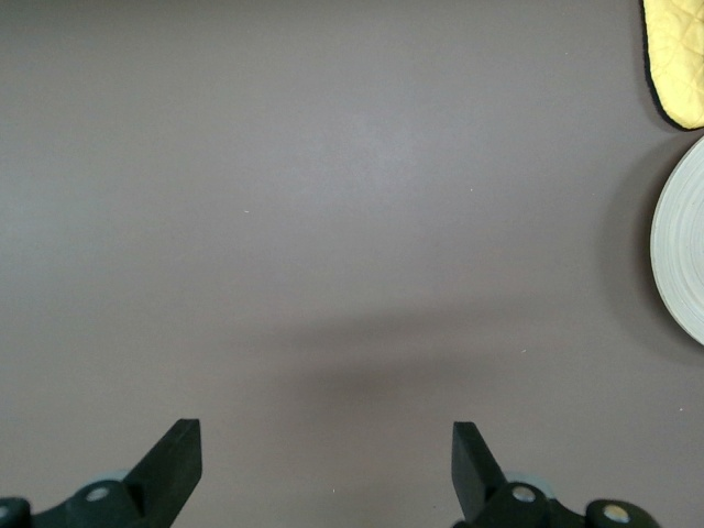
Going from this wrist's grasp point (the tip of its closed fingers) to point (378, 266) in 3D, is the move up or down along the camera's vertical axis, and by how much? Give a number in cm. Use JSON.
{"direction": "up", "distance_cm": 6.5}

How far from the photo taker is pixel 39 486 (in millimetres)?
591

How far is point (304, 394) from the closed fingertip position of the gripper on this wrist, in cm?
40.7

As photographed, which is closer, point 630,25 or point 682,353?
point 630,25

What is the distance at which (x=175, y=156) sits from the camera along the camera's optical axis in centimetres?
53.4

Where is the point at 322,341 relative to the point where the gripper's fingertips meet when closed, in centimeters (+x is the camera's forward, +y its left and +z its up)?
(38.1, 3.1, -3.1)

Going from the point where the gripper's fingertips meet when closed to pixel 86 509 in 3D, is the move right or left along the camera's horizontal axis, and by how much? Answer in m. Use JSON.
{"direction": "left", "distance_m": 0.052}

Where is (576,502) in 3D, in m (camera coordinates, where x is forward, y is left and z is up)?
(0.550, -0.288, -0.304)

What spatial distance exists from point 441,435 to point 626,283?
29.8 cm

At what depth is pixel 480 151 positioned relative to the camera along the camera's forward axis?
20.13 inches

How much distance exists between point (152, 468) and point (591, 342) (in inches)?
21.32

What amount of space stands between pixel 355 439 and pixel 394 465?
6.2cm

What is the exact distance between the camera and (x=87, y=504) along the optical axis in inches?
3.92

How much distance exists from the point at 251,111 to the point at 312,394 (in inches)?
14.39

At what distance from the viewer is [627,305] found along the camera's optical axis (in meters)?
0.521

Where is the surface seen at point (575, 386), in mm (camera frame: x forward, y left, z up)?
(534, -278, -149)

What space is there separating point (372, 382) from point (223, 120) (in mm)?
378

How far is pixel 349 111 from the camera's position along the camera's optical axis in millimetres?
516

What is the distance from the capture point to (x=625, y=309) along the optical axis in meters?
0.522

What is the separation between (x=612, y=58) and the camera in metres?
0.493

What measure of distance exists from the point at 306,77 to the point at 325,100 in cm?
3.6

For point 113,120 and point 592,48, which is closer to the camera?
point 592,48

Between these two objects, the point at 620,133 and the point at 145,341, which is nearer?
the point at 620,133

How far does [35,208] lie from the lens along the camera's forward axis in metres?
0.551

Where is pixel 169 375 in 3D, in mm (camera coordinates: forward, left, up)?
(564, 246, -142)
